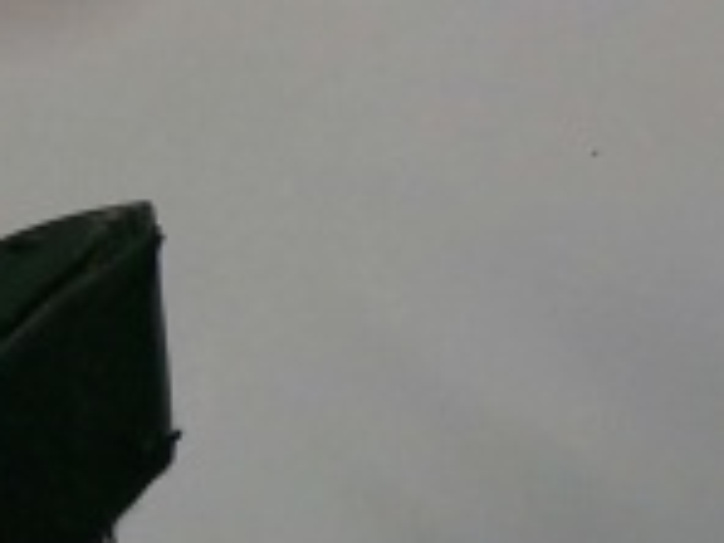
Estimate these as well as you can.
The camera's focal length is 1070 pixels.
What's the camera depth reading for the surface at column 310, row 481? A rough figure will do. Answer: 0.18m
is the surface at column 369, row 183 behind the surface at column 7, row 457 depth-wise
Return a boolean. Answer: true
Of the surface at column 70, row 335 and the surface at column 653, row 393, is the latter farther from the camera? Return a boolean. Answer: true
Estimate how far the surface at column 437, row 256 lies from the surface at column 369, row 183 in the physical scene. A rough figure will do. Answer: 0.03m
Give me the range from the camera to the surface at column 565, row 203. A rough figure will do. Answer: 0.21m
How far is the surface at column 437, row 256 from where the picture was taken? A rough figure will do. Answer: 0.21m
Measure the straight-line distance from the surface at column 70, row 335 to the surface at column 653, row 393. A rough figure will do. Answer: 0.12m
